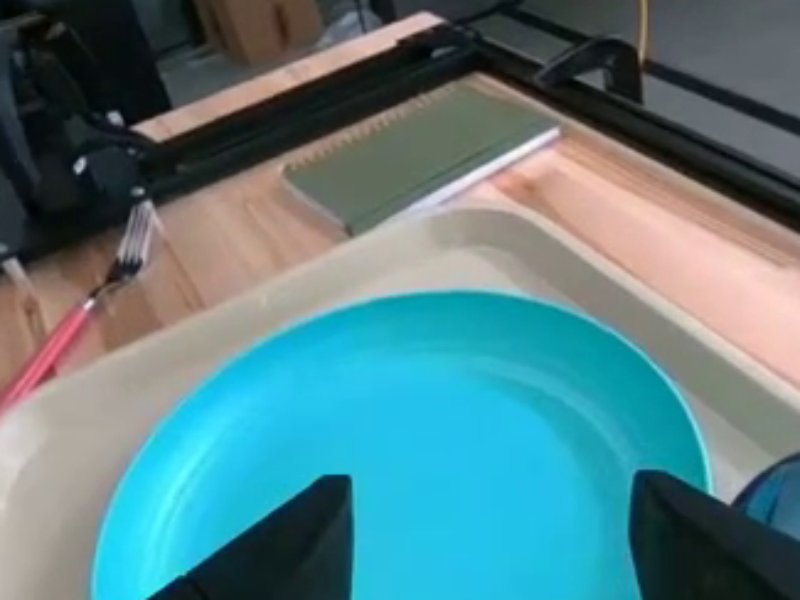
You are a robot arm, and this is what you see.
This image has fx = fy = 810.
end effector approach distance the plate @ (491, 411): 26.0 cm
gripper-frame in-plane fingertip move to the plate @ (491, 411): right 2.0 cm / down 9.9 cm
